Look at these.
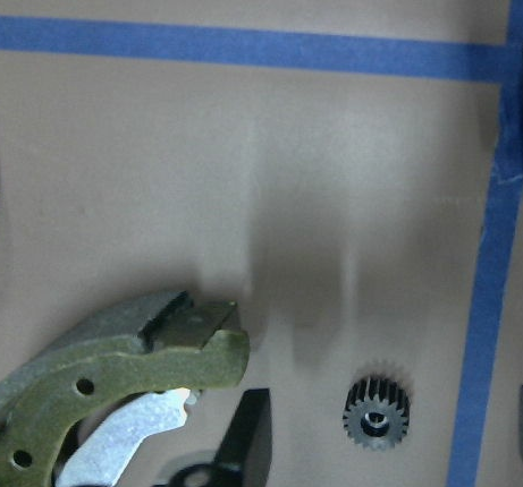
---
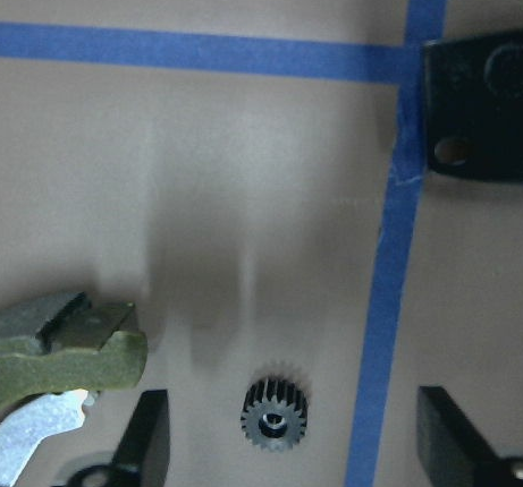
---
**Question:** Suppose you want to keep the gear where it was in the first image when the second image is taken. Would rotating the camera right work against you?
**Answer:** yes

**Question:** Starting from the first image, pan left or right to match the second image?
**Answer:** right

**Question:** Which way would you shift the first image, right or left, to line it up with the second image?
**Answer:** left

